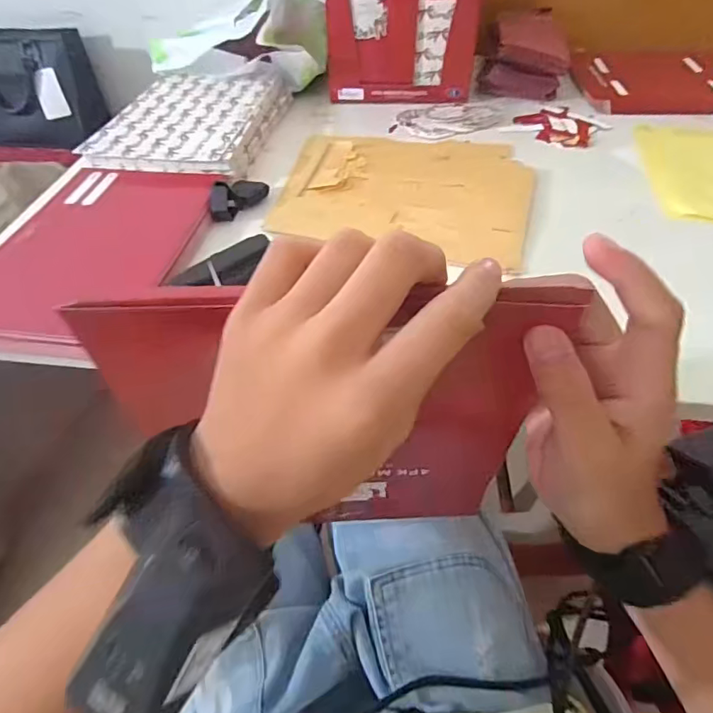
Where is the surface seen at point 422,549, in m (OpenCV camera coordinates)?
(0.051, 0.147, 0.417)

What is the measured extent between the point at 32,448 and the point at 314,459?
28.09 inches

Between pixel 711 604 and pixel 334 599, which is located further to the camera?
pixel 334 599

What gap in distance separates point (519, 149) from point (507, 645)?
0.525 metres

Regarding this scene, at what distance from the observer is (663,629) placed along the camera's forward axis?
24.0cm

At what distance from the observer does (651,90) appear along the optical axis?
30.81 inches

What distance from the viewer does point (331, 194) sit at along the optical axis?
1.823ft

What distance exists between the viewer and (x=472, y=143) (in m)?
0.630

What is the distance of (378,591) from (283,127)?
1.912 feet

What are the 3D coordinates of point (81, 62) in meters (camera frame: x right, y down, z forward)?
(-0.520, -0.558, 0.930)

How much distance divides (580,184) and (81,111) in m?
0.909

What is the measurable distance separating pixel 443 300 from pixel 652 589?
0.164m

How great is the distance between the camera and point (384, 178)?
1.868 feet

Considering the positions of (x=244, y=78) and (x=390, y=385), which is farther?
(x=244, y=78)

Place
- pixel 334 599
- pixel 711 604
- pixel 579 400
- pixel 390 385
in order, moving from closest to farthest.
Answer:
pixel 390 385
pixel 579 400
pixel 711 604
pixel 334 599

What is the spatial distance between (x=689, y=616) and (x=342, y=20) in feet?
2.348

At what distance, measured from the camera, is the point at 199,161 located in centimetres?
56.5

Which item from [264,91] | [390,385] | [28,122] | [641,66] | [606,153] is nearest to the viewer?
[390,385]

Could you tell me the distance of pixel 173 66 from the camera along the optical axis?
71.9 centimetres

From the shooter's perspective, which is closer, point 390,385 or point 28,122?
point 390,385

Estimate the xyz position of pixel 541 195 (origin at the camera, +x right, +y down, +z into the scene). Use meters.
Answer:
(0.202, -0.177, 0.553)

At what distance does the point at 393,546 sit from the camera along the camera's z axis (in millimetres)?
418

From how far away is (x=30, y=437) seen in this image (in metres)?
0.720
